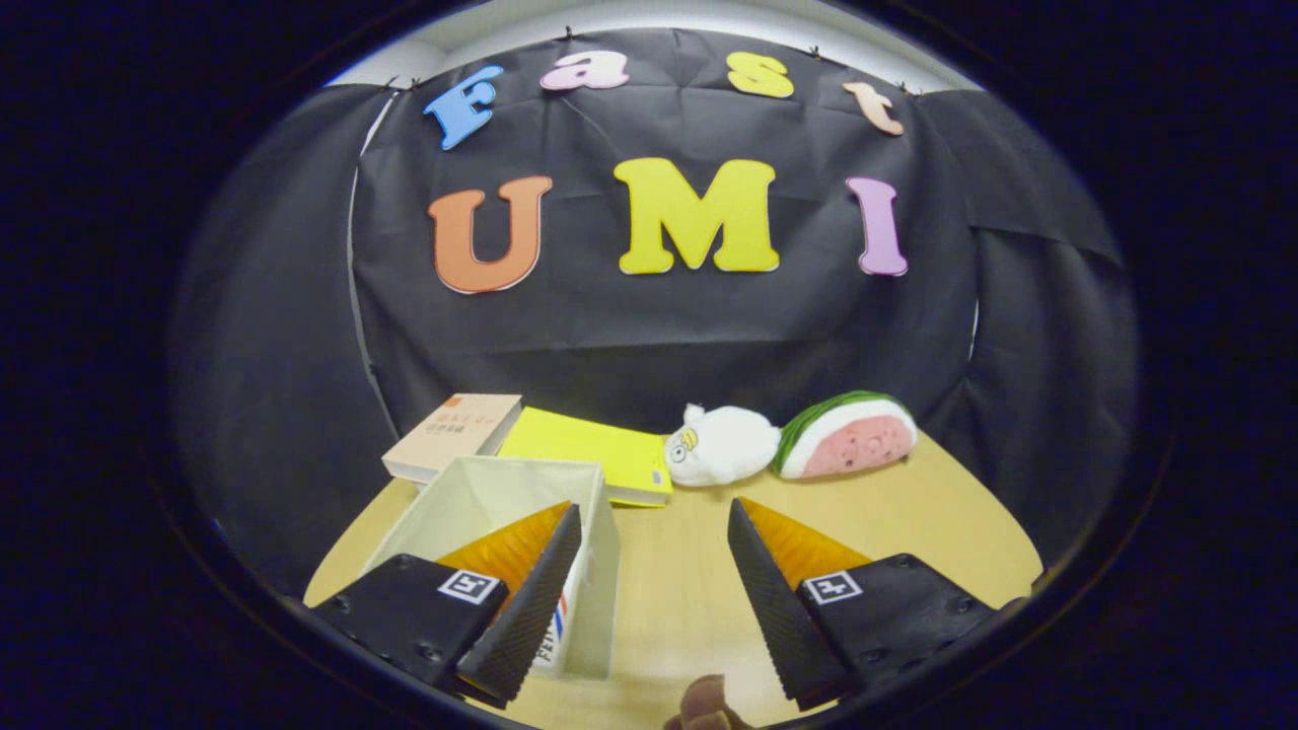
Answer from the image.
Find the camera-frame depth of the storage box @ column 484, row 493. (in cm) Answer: 34.1cm
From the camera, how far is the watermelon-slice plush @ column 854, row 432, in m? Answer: 0.447m
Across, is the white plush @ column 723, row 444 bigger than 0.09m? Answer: Yes
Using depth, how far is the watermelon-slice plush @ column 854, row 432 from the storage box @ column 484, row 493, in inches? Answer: 21.5in
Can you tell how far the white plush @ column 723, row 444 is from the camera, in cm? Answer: 46.8cm
